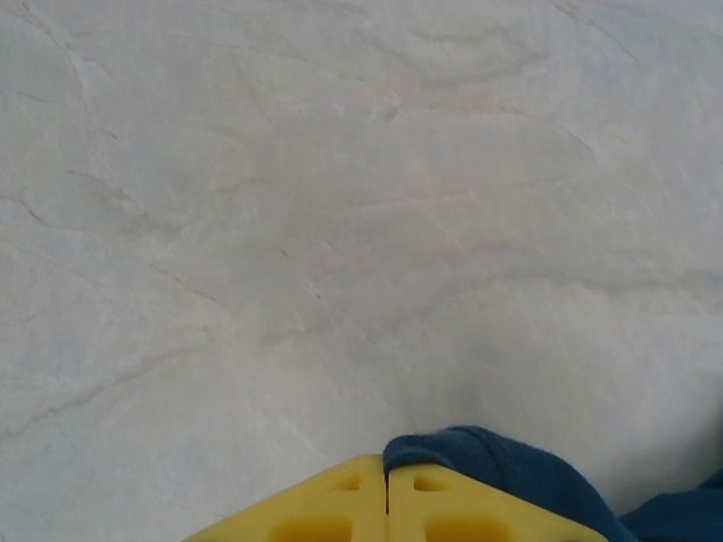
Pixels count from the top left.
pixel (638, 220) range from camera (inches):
9.7
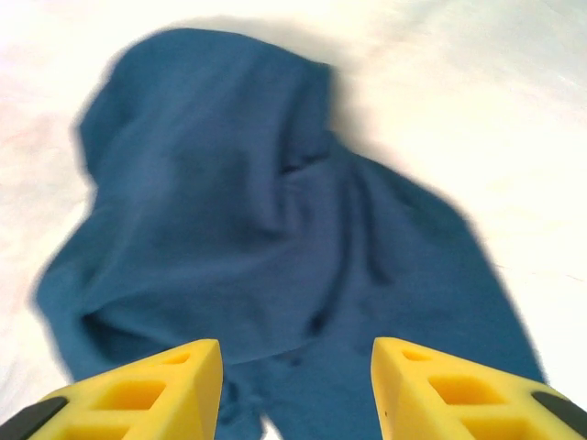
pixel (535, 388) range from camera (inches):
2.5
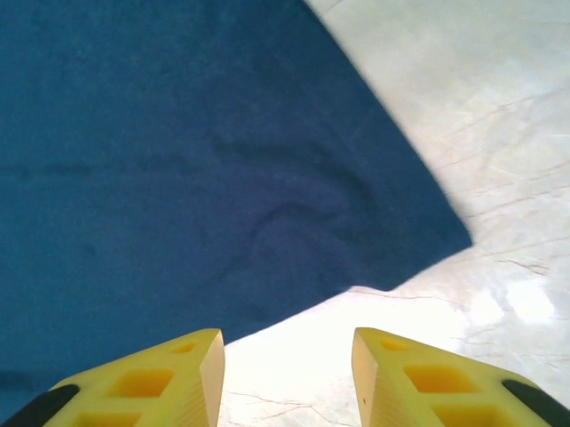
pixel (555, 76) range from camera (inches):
5.8
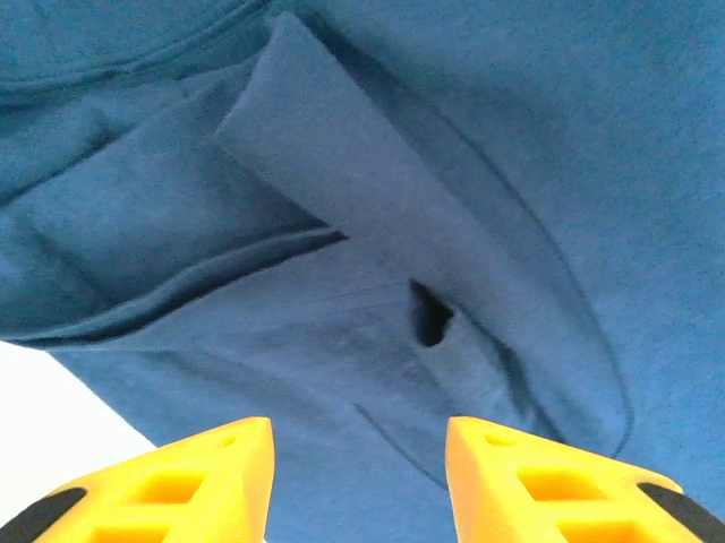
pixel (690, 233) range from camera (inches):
5.2
